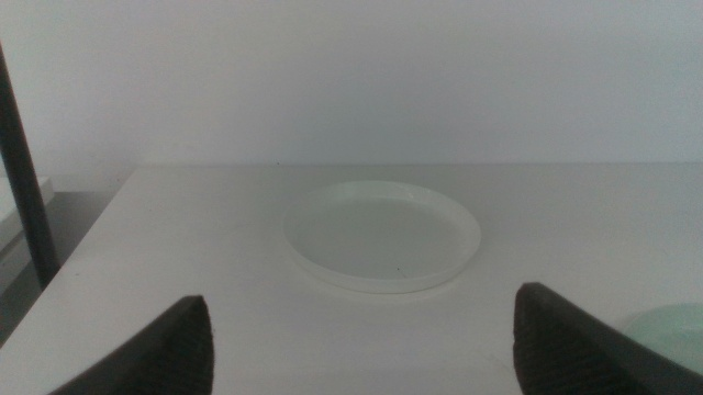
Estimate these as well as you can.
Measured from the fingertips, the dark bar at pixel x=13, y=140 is three hundred seventy-eight millimetres away.
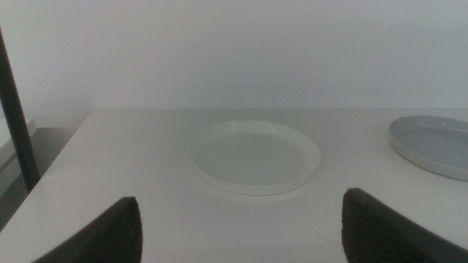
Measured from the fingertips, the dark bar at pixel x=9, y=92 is three hundred seventy-seven millimetres away.
